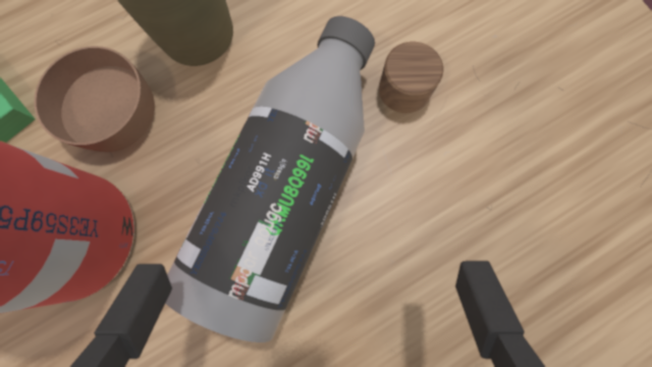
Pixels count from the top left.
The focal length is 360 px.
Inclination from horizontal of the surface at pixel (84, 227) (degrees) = 90
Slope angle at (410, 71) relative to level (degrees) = 0
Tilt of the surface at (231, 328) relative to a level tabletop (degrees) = 27
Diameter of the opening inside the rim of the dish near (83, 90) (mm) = 58
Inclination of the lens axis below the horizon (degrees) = 78
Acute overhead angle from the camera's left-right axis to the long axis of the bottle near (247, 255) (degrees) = 66
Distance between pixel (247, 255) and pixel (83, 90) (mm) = 165
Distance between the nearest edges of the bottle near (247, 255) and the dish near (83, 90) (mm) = 65
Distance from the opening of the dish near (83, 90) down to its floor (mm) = 18
